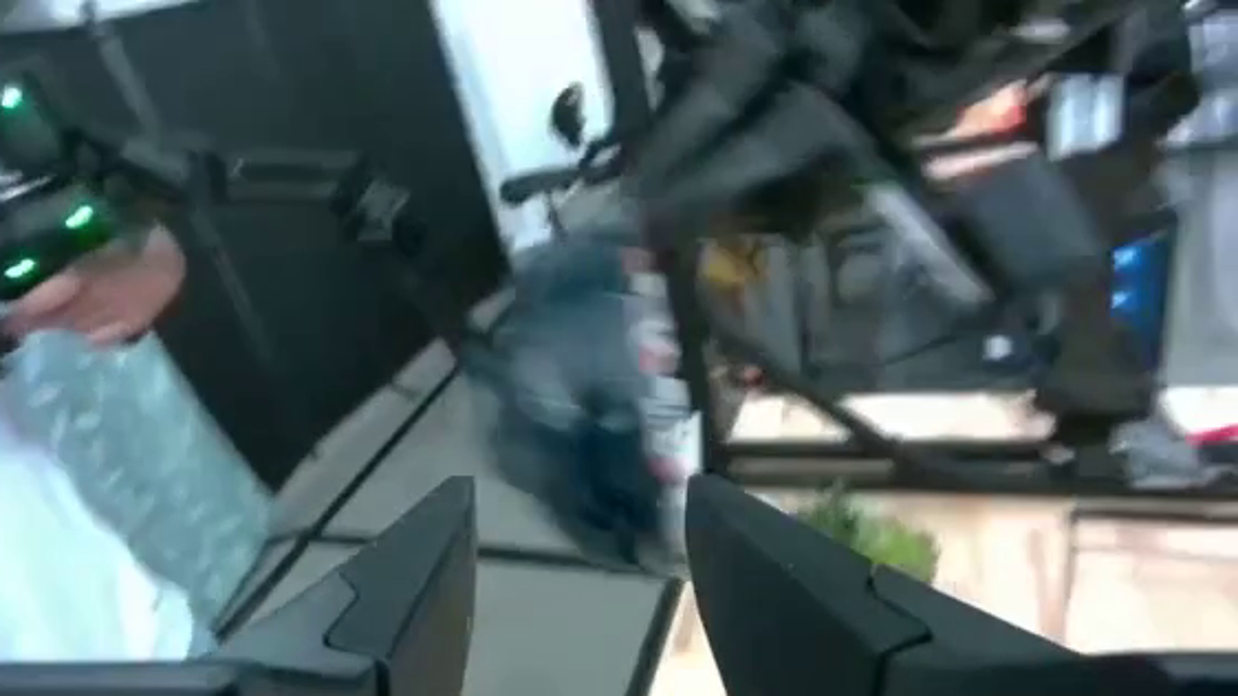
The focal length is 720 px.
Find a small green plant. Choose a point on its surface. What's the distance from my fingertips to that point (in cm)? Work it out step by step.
Where the fingertips would meet: at (602, 520), depth ≈ 10.9 cm
Small green plant: at (902, 540), depth ≈ 61.0 cm
Forward = object depth − fingertip depth = 61.0 − 10.9 = 50.1 cm
Right of the fingertips ≈ 30.5 cm
Down from the fingertips ≈ 10.4 cm
Total distance = √(forward² + right² + down²) = √(50.1² + 30.5² + 10.4²) = 59.6 cm
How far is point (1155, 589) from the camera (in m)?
0.580
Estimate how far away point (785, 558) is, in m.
0.077
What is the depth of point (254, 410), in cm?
300.2
